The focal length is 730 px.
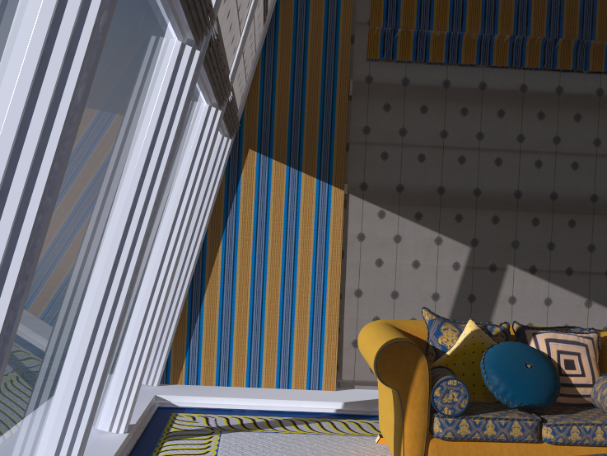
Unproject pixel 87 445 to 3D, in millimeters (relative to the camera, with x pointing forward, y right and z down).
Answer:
(8587, -2566, 2587)

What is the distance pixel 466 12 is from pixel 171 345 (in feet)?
12.1

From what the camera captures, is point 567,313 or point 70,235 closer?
point 567,313

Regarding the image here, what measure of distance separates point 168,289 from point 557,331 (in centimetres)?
247

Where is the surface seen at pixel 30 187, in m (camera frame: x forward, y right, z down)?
(1.57, -0.59, -0.09)

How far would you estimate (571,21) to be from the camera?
6.14 meters

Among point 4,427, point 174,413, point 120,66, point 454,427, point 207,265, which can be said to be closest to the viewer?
point 454,427

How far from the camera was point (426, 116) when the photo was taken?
6228 mm

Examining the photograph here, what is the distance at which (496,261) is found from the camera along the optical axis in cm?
625

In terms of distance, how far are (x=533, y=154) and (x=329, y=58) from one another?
75.5 inches

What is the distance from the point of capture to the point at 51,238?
2143 centimetres

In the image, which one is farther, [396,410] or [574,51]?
[574,51]

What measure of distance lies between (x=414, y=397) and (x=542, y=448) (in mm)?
780

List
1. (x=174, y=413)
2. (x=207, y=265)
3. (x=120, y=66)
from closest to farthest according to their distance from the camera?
(x=174, y=413) → (x=207, y=265) → (x=120, y=66)

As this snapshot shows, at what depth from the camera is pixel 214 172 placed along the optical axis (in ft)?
19.7

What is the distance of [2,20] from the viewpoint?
21.9m

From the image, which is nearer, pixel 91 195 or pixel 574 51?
pixel 574 51

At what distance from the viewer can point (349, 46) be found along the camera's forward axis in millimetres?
6164

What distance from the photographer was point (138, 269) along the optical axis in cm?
310

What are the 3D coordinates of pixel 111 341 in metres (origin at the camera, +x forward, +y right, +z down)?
(3.06, -0.81, 0.48)

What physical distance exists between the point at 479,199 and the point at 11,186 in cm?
515

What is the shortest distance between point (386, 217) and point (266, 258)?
108 cm

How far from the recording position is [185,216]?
15.0ft
